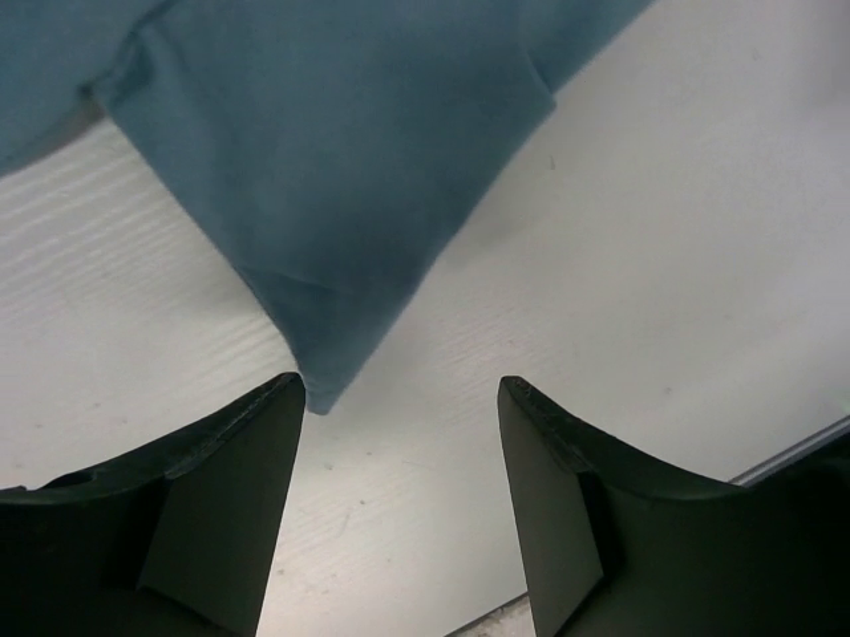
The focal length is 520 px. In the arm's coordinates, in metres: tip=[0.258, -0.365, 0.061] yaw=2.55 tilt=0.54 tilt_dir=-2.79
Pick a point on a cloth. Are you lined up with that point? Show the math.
Cloth: at (328, 136)
Going straight down, the gripper lands at: (375, 341)
Error right in the picture ≈ -0.011 m
Error up in the picture ≈ 0.065 m
Picture right, in the arm's axes = (cos(yaw), sin(yaw)) = (cos(2.55), sin(2.55)) = (-0.830, 0.558)
Picture up, in the arm's axes = (-sin(yaw), cos(yaw)) = (-0.558, -0.830)
Move = error right * picture right + error up * picture up = -0.011 * (-0.830, 0.558) + 0.065 * (-0.558, -0.830) = (-0.027, -0.060) m
New position = tip + move = (0.258, -0.365) + (-0.027, -0.060) = (0.231, -0.425) m
Distance to move = sqrt((-0.027)^2 + (-0.060)^2) = 0.066 m
Lined up (within 0.02 m)? 0.066 >= 0.02, so no
